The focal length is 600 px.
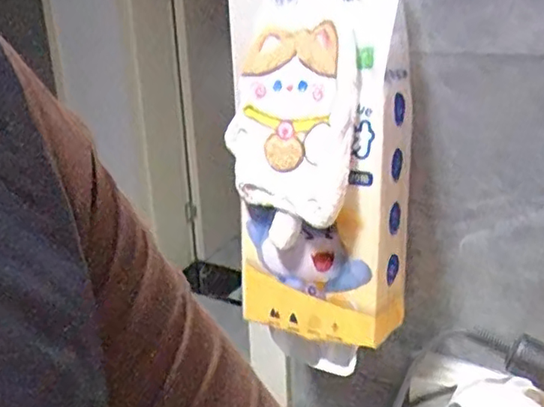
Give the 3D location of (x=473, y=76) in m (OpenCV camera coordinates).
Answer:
(0.183, -0.115, 0.542)

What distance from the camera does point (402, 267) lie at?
2.071 feet

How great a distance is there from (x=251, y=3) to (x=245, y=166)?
0.17 m

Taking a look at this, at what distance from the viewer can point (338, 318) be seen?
0.60 meters

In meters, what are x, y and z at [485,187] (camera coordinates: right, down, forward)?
(0.213, -0.016, 0.596)

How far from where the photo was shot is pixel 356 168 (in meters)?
0.56

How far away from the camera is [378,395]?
0.76m

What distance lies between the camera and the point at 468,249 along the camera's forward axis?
2.094ft

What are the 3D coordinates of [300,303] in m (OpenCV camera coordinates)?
(0.030, 0.104, 0.626)

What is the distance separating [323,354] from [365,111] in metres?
0.27

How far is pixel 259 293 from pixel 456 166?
0.25m

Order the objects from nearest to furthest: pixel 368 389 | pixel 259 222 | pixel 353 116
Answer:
pixel 353 116 < pixel 259 222 < pixel 368 389

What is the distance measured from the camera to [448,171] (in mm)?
619

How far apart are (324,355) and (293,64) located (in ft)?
1.00

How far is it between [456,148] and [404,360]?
0.28 m

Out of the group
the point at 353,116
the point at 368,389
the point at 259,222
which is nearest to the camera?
the point at 353,116

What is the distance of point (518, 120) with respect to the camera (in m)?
0.54

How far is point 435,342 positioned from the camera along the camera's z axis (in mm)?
697

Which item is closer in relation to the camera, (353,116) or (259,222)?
(353,116)

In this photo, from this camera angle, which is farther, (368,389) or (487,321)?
(368,389)

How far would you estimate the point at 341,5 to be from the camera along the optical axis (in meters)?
0.58

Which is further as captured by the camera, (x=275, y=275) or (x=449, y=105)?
(x=275, y=275)

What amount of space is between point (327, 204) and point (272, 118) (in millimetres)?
106
